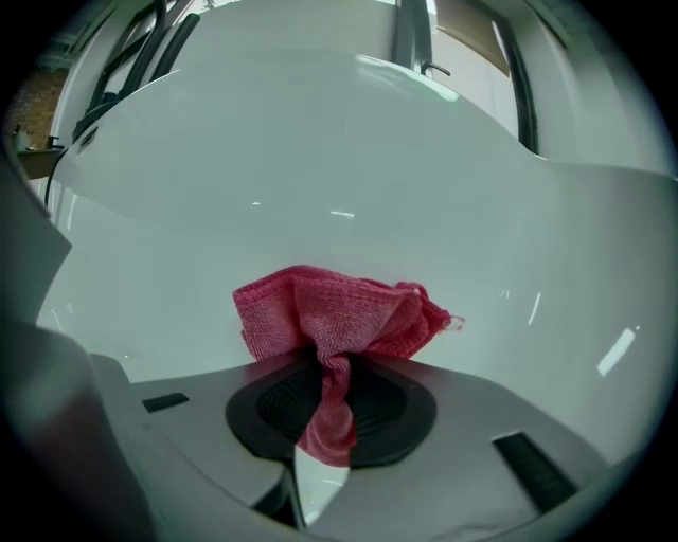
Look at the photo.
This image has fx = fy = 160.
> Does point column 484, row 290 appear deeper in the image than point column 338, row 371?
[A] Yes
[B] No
[A] Yes
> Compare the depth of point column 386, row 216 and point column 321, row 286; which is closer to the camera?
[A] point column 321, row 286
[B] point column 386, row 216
[A] point column 321, row 286
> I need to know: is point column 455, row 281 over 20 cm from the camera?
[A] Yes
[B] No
[B] No
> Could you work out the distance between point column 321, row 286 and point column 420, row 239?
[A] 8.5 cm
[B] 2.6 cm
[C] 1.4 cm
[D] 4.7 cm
[A] 8.5 cm
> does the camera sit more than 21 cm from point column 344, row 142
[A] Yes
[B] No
[B] No
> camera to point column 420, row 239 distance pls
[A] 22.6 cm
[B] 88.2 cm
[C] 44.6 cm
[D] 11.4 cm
[D] 11.4 cm
